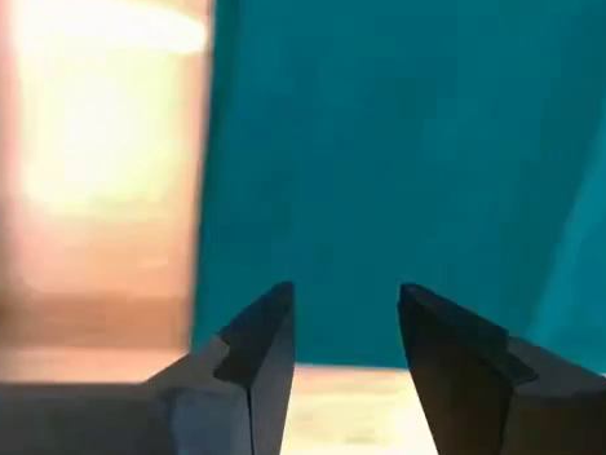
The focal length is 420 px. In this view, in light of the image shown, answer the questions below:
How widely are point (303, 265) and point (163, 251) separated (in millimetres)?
41

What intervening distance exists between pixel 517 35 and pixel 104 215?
0.131m

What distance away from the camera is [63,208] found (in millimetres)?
117

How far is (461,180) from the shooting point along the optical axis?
129 mm

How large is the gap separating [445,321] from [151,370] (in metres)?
0.093

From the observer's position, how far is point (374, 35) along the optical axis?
0.384 feet

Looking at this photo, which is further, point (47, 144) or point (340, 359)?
point (340, 359)

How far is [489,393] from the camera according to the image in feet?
0.210

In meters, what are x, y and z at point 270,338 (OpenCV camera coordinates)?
(-0.006, 0.019, 0.073)

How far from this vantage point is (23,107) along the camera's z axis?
0.363 feet

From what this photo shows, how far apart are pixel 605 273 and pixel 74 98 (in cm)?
17.8

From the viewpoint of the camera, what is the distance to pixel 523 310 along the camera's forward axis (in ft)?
0.467

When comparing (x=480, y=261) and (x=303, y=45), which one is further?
(x=480, y=261)

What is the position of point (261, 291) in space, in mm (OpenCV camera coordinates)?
(-13, 20, 129)

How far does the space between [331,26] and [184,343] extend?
0.102 meters

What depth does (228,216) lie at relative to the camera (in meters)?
0.123

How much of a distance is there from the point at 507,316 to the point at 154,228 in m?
0.119

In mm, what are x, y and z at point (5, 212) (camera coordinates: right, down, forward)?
(-81, -4, 115)

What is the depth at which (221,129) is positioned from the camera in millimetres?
118

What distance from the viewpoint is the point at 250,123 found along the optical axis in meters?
0.118
